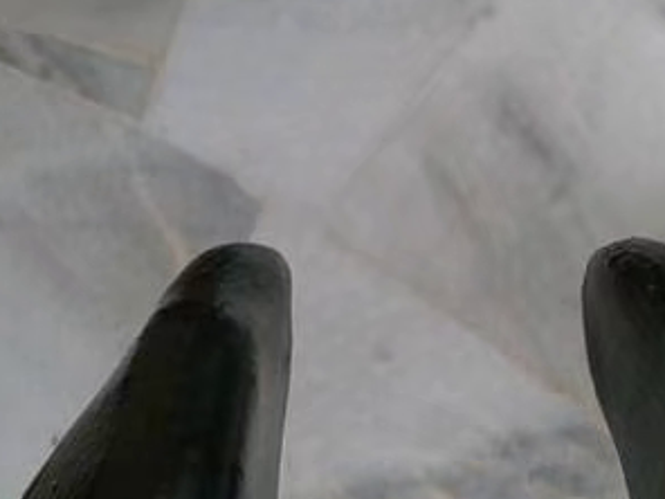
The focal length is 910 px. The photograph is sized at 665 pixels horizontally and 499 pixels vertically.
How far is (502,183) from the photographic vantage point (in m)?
0.756

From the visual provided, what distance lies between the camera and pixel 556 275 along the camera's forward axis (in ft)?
2.431

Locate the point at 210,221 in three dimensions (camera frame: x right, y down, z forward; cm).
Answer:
(-10.1, -2.4, 74.5)

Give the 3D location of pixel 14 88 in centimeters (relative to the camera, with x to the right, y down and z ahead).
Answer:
(-27.7, -14.0, 77.5)

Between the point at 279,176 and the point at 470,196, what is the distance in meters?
0.159

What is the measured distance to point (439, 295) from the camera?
735 millimetres

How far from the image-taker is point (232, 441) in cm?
6.4

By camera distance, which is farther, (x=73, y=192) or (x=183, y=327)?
(x=73, y=192)

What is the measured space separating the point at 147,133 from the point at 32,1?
0.170 meters

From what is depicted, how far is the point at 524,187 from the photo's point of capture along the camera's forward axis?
2.477 ft

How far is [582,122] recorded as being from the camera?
0.769 metres

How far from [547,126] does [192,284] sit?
72.0cm

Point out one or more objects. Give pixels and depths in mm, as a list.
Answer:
- marble floor (533, 82): 774 mm

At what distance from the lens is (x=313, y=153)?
0.758m

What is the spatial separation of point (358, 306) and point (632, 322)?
25.39 inches

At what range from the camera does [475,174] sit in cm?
75.7

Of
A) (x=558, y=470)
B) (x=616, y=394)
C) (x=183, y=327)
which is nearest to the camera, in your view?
(x=183, y=327)

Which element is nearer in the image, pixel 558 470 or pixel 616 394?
pixel 616 394
